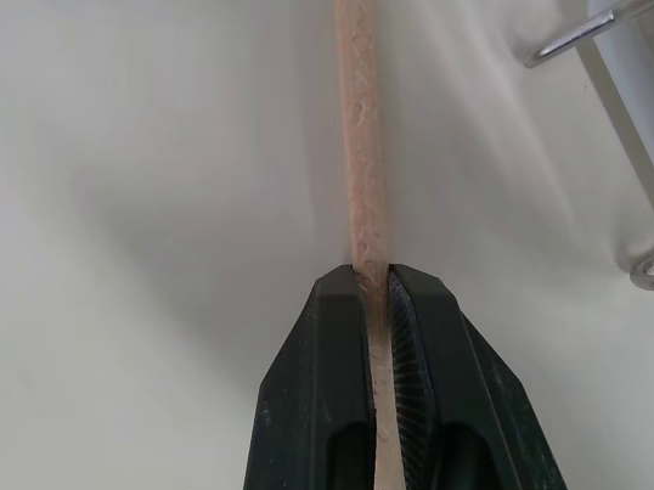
the spot at (167, 17) distance from lens (cm): 9.3
3D distance between the spot at (58, 131) and the spot at (97, 72) (cm): 1.4
Euclidean distance the spot at (303, 34) to the spot at (220, 5) (cm): 1.7
